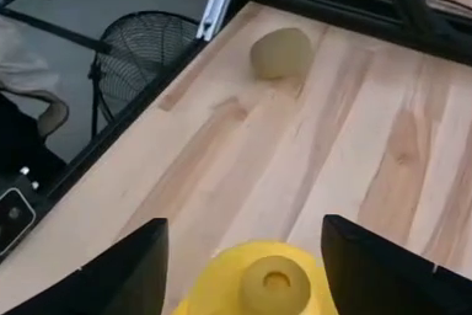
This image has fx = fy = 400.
To grasp the kiwi at (282, 51), the gripper must open about 6.4 centimeters.
The camera is separated from the kiwi at (282, 51) by 42.3 centimeters.
